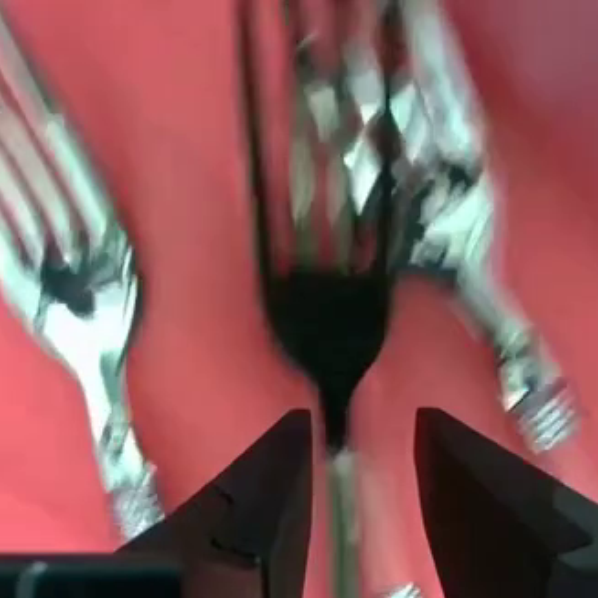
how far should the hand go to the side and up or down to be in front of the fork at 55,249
59 mm to the left / 31 mm up.

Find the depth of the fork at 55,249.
109 mm.

